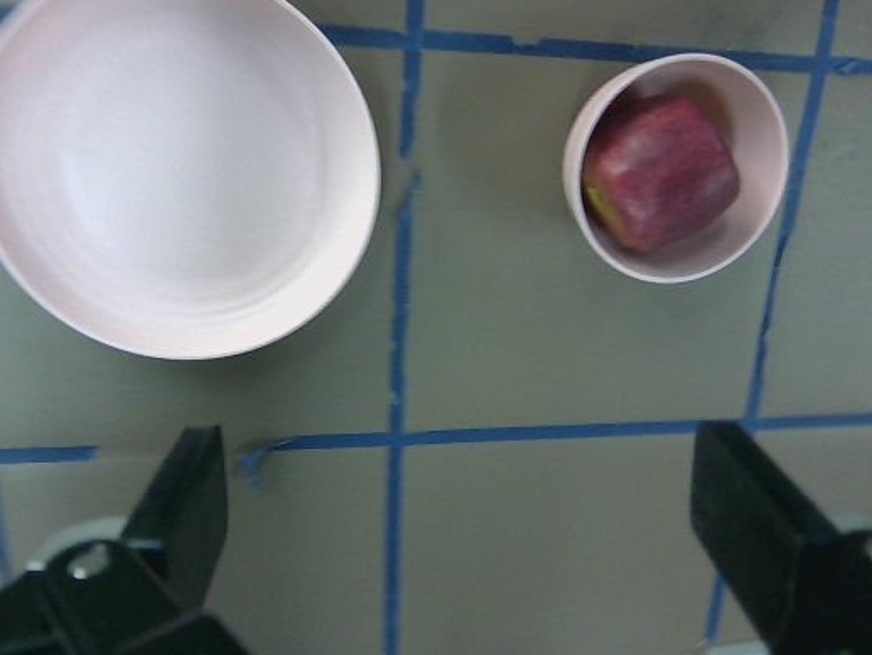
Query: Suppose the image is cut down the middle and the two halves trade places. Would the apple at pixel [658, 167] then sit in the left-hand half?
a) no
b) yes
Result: b
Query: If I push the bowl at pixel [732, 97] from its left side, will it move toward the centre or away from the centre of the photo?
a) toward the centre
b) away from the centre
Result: b
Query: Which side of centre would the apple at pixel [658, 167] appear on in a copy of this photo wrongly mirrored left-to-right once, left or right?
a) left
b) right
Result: a
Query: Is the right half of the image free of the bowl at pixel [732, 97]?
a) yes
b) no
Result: b
